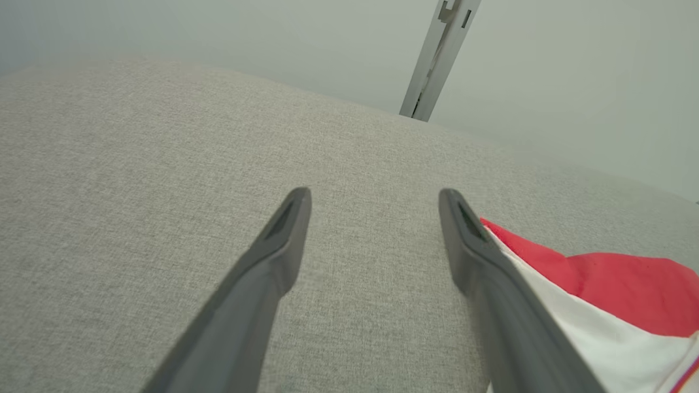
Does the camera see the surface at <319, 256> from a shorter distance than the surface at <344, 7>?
Yes
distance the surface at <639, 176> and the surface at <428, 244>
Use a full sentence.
The surface at <428, 244> lies at a distance from the surface at <639, 176> of about 975 millimetres.
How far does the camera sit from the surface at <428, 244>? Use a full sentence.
From the viewpoint of this photo, the surface at <428, 244> is 250 millimetres away.
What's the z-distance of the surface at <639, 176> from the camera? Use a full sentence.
The estimated depth of the surface at <639, 176> from the camera is 844 millimetres.
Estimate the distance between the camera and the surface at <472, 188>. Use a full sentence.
The distance between the lens and the surface at <472, 188> is 323 millimetres.
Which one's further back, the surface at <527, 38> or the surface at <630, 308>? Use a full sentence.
Of the surface at <527, 38> and the surface at <630, 308>, the camera is farther from the surface at <527, 38>.
